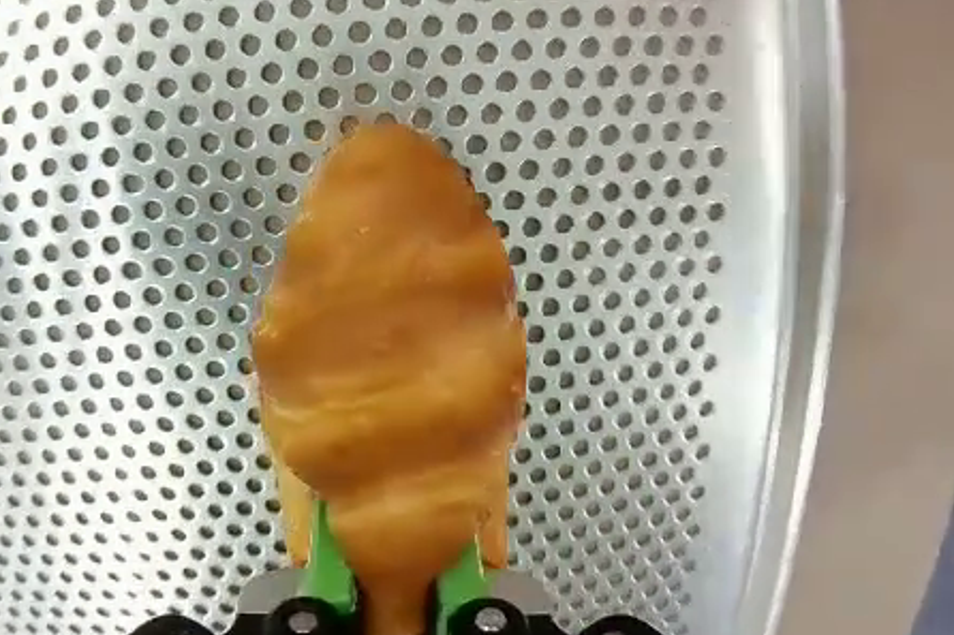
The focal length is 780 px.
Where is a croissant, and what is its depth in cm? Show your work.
Pixel: (386, 343)
Endpoints: (270, 439), (512, 439)
Apparent size = 512 - 270 = 242 px
Actual size: about 3.9 cm
Depth = focal length * actual size / apparent size = 780 * 3.9 / 242 = 12.6 cm
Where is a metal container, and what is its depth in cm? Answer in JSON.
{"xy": [20, 125], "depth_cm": 16.9}
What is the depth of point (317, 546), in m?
0.118
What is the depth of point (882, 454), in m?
0.215
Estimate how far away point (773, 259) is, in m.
0.189
